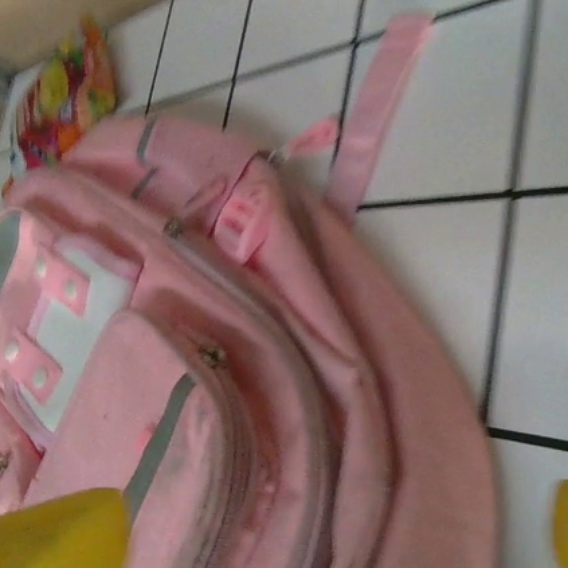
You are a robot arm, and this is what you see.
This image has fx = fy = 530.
The strap at (365,130) sits 28 centimeters from the camera.
The longest visible dimension of the strap at (365,130) is 11 centimeters.
In camera coordinates, the bag at (165,318) has a depth of 25 centimeters.
